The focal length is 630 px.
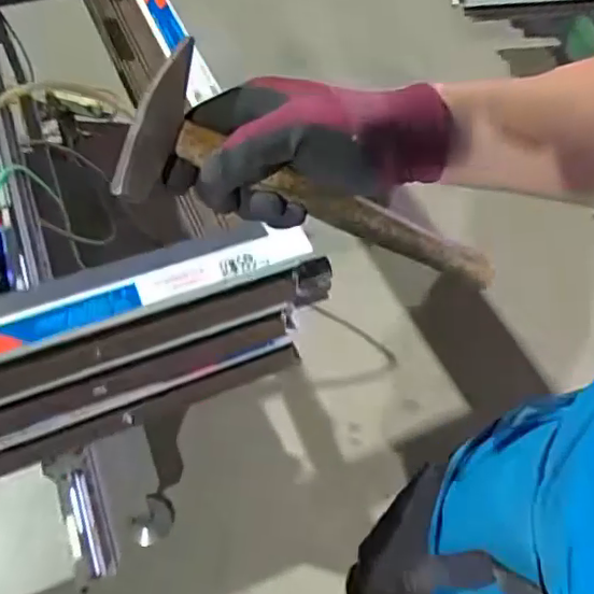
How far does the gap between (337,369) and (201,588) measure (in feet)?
1.922

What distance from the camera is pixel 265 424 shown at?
143.4 cm

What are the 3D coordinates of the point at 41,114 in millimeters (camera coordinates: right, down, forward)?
(-848, -605, 2100)

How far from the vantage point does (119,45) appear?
35.33 inches

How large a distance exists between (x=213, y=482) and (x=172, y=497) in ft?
0.308

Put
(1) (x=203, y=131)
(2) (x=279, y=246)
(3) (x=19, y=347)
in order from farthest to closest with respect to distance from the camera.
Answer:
(2) (x=279, y=246), (3) (x=19, y=347), (1) (x=203, y=131)

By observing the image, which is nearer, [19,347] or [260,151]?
[260,151]

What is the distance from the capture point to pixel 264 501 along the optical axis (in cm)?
143.1

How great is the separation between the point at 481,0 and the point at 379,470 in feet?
4.967

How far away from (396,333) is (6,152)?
0.982m

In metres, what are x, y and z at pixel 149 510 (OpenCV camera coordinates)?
(-0.318, 0.460, 1.362)

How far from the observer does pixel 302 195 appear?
425 millimetres

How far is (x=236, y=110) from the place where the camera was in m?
0.397

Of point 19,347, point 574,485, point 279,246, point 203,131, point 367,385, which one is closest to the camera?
point 574,485

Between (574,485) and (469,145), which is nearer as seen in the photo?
(574,485)

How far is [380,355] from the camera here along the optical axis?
1.599m

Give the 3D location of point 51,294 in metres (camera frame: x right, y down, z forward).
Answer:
(-0.191, -0.002, 0.492)

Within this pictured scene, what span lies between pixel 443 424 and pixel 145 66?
1079 millimetres

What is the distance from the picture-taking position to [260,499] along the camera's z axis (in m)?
1.431

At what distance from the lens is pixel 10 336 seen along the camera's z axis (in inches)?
18.49

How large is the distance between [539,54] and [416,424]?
1.745 metres

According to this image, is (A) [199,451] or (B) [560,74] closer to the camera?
(B) [560,74]

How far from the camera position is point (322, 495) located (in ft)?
4.708
